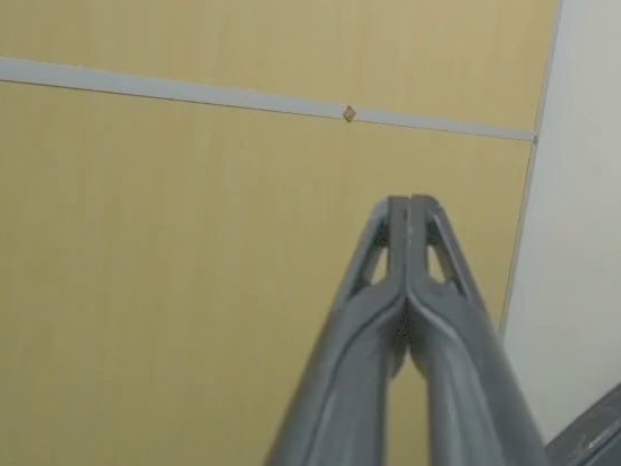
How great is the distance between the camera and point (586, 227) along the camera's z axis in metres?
0.875

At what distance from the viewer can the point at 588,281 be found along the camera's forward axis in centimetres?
89.0

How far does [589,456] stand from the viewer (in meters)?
0.130

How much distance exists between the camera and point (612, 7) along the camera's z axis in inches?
30.09

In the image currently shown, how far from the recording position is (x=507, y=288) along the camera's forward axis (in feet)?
3.300
